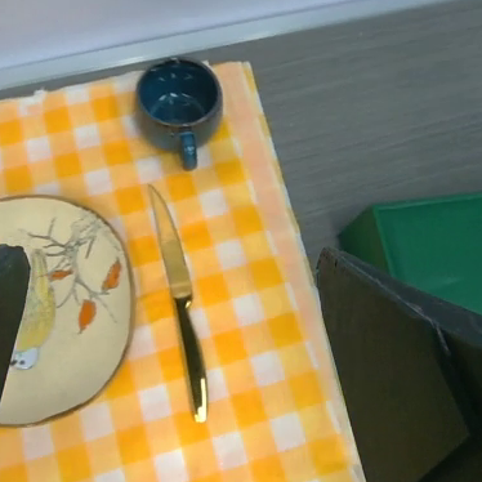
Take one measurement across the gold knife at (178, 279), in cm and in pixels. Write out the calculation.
Physical size ≈ 19.8 cm
Endpoints: (162, 199), (206, 417)
Size in pixels = sqrt((206 - 162)^2 + (417 - 199)^2) = 222 px
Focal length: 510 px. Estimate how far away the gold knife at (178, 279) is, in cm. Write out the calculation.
Distance from the camera = focal length * physical size / size in pixels = 510 * 19.8 / 222 = 45.5 cm
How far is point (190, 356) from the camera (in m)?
0.44
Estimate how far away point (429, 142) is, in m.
0.52
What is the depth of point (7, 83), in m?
0.54
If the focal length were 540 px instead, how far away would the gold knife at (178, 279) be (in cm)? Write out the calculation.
Distance from the camera = focal length * physical size / size in pixels = 540 * 19.8 / 222 = 48.2 cm
